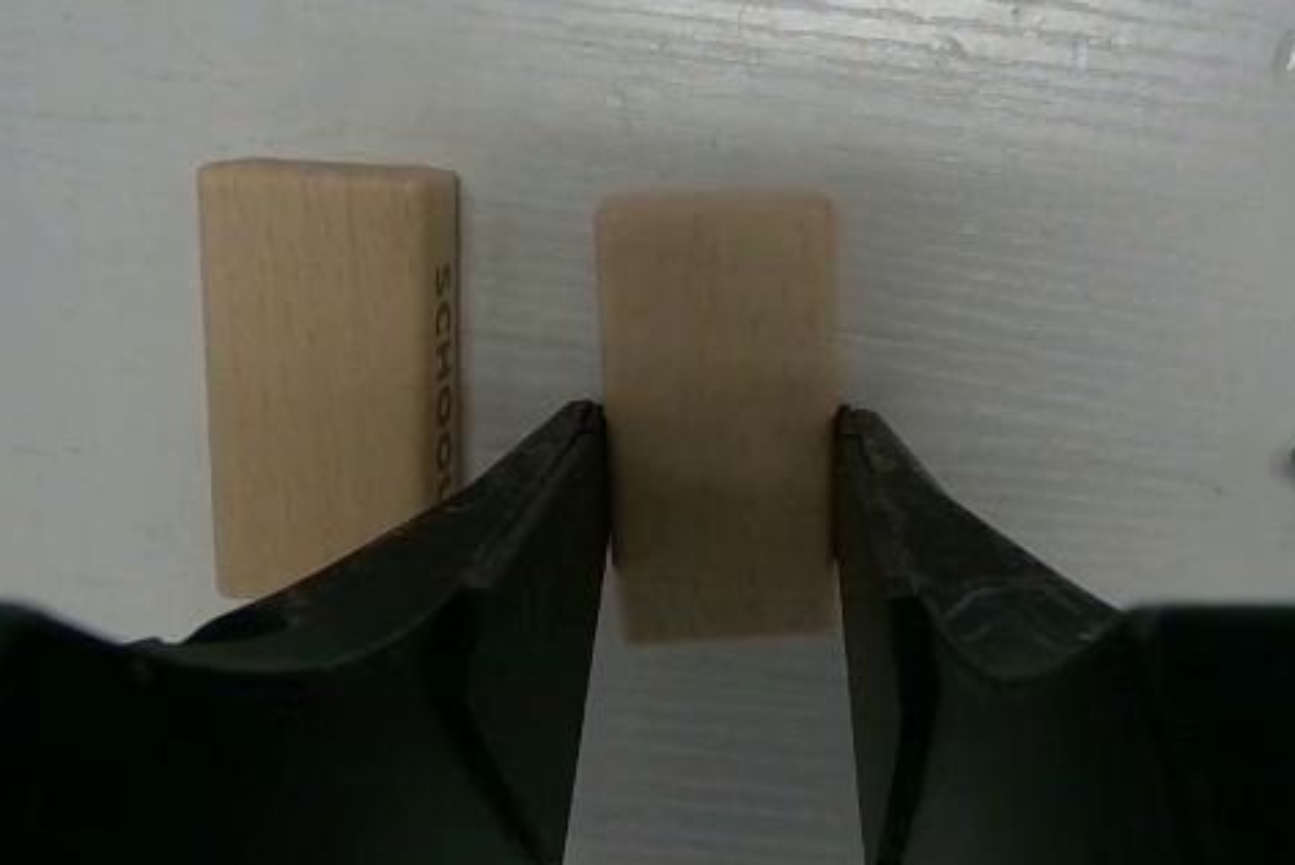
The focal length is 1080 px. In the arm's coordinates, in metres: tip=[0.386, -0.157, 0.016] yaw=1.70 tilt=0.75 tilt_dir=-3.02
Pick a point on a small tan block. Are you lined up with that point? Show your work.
Small tan block: at (717, 281)
Spot straight below the gripper: (722, 433)
Offset right in the picture ≈ 0.000 m
Offset up in the picture ≈ 0.022 m
Picture right, in the arm's axes = (cos(yaw), sin(yaw)) = (cos(1.70), sin(1.70)) = (-0.129, 0.992)
Picture up, in the arm's axes = (-sin(yaw), cos(yaw)) = (-0.992, -0.129)
Move = offset right * picture right + offset up * picture up = 0.000 * (-0.129, 0.992) + 0.022 * (-0.992, -0.129) = (-0.022, -0.003) m
Target = tip + move = (0.386, -0.157) + (-0.022, -0.003) = (0.364, -0.160) m
Distance to move = sqrt((-0.022)^2 + (-0.003)^2) = 0.022 m
Lined up (within 0.02 m)? 0.022 >= 0.02, so no
